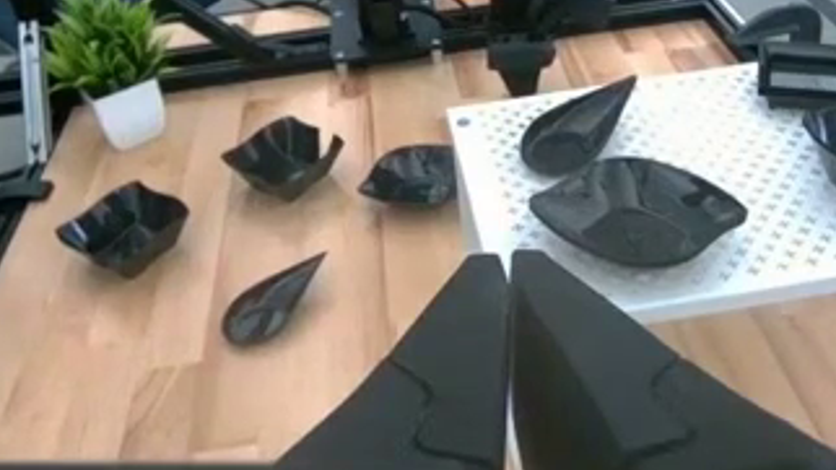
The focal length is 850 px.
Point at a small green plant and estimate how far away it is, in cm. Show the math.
Location: (105, 58)
Opposite edges: (49, 38), (165, 45)
Apparent span = √((165 − 49)² + (45 − 38)²) = 116 px
Actual span ≈ 10.5 cm
Distance from the camera = focal length × actual span ÷ apparent span = 850 × 10.5 ÷ 116 = 76.9 cm
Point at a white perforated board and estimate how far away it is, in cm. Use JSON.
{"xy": [808, 250], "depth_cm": 44.6}
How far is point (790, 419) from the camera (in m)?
0.52
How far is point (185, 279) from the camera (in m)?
0.68
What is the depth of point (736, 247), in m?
0.45
